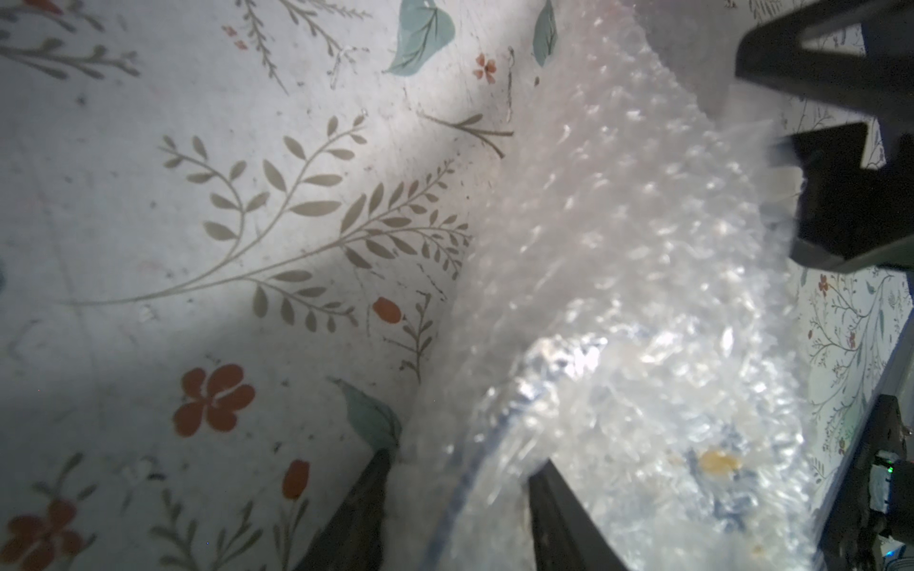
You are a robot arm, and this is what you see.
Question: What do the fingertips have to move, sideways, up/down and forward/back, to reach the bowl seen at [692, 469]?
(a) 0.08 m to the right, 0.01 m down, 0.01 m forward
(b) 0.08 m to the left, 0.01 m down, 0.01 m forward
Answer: a

